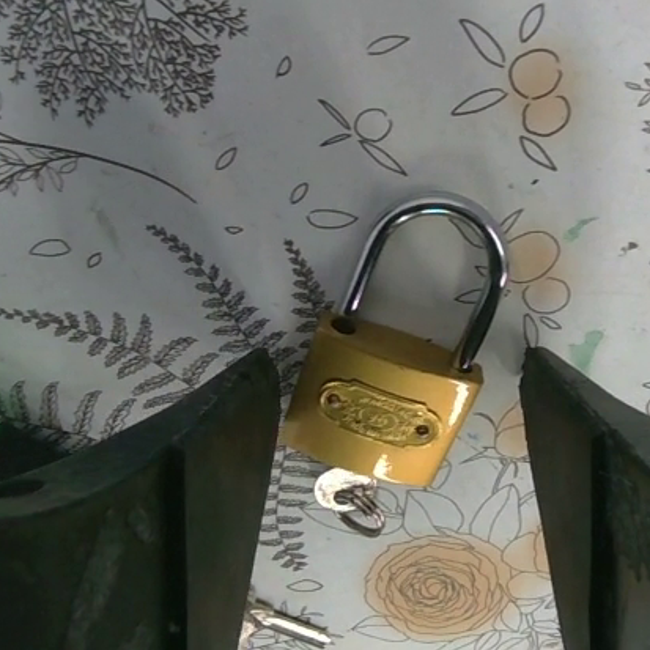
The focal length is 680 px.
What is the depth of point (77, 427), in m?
0.16
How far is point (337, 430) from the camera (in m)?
0.15
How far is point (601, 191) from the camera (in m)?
0.14
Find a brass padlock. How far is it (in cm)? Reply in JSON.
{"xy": [386, 387], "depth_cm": 14.2}
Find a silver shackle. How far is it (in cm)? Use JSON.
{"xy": [441, 203], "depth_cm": 13.5}
